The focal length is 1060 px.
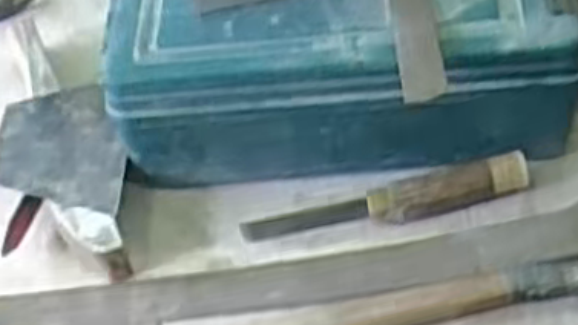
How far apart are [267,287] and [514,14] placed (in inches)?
10.09

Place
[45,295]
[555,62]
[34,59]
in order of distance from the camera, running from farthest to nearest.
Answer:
[34,59], [45,295], [555,62]

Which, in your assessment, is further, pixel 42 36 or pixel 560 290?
pixel 42 36

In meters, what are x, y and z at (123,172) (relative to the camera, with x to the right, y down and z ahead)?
(-0.120, 0.008, 0.787)

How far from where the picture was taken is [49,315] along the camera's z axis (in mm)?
752

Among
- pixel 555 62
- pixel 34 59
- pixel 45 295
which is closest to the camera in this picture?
pixel 555 62

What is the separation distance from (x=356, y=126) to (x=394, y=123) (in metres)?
0.03

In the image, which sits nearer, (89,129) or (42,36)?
(89,129)

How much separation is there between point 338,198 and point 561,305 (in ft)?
0.60

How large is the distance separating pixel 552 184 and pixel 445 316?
0.476 ft

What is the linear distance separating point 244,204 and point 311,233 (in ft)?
0.19

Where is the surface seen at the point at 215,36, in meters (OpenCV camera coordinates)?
(-0.051, -0.088, 0.750)

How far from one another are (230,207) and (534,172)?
0.23m

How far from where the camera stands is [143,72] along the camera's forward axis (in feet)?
2.44

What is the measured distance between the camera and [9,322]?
749 millimetres

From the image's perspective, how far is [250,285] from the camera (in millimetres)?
752

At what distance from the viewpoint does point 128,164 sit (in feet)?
2.62

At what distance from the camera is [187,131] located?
0.77 meters

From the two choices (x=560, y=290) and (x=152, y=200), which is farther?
(x=152, y=200)

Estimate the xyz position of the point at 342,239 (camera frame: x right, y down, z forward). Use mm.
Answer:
(39, 56, 760)

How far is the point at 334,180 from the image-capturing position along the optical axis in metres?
0.79

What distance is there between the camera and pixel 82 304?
0.76 metres

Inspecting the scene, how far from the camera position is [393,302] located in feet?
2.27
